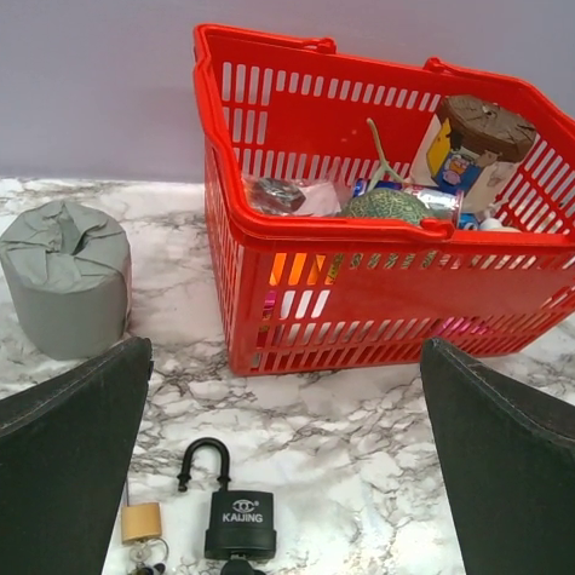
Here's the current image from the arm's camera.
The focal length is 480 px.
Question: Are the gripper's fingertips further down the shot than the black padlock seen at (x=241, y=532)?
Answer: No

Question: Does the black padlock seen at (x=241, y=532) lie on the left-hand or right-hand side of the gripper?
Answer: Left

